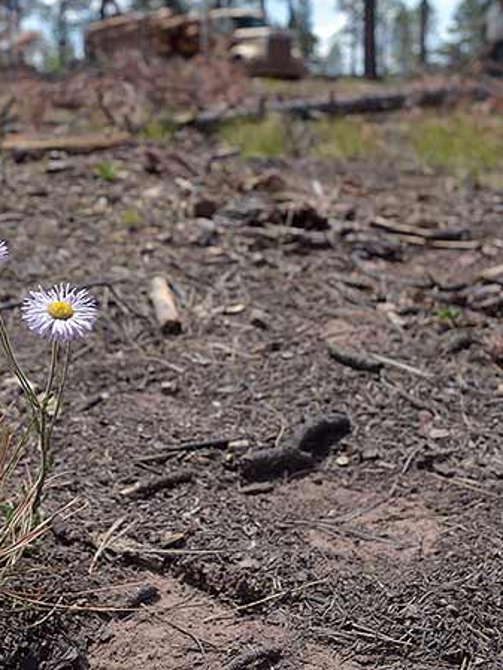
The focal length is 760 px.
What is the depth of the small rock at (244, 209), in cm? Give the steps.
Edge pixels: (217, 211), (270, 210)
Actual span ≈ 22.2 cm
Span in the image = √((270 − 217)² + (211 − 210)²) = 53 px
Depth = focal length × actual span ÷ span in the image = 760 × 22.2 ÷ 53 = 318.3 cm
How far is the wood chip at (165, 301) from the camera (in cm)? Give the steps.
Edge pixels: (156, 276), (173, 334)
Actual span ≈ 18.5 cm
Span in the image = √((173 − 156)² + (334 − 276)²) = 60 px
Depth = focal length × actual span ÷ span in the image = 760 × 18.5 ÷ 60 = 234.3 cm
